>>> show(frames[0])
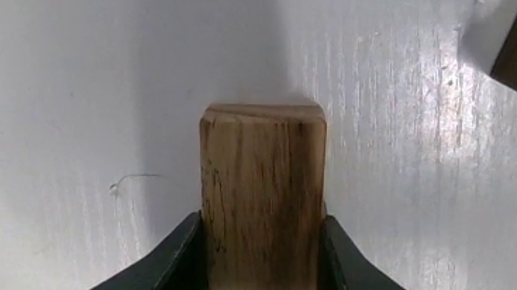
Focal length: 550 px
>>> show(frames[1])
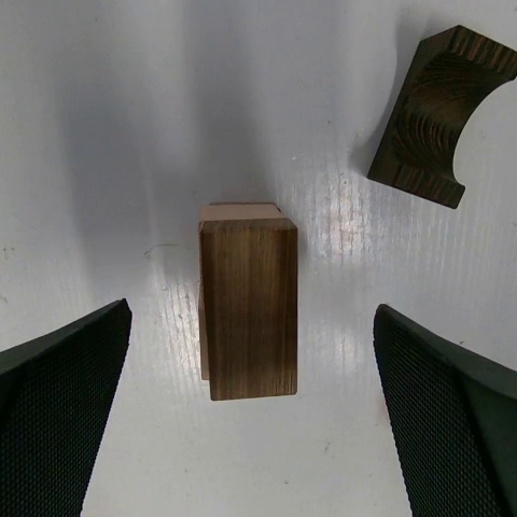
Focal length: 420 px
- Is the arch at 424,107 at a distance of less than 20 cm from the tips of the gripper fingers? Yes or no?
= yes
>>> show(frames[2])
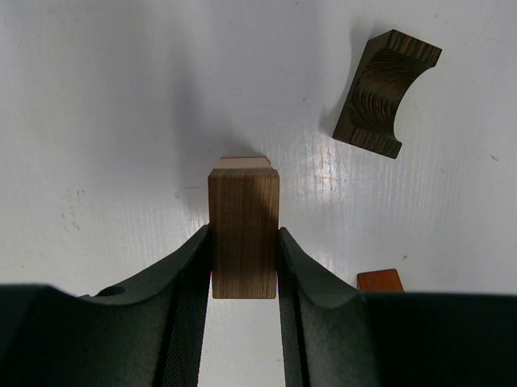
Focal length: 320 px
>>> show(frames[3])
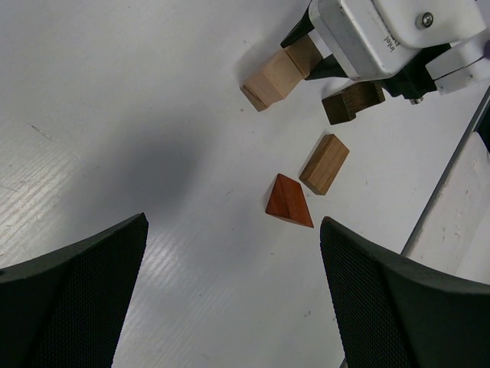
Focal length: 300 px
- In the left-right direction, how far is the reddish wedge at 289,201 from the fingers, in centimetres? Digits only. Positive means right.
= +4.6
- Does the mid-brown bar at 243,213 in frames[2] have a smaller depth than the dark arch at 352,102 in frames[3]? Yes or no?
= yes
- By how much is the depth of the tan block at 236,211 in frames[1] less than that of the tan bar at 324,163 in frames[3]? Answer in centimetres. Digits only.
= 15.0
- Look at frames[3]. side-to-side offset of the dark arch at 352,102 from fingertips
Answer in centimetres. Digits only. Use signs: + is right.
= +12.1
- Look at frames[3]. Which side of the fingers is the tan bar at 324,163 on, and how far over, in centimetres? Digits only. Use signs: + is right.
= +8.6
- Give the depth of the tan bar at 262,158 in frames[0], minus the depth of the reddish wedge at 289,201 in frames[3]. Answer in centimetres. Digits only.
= -14.2
